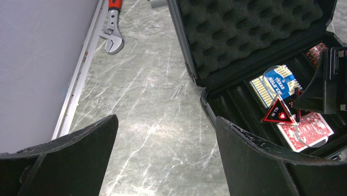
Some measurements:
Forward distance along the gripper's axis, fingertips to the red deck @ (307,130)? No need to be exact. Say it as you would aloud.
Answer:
ninety millimetres
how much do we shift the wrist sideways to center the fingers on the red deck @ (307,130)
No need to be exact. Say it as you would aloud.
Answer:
two hundred sixty-nine millimetres right
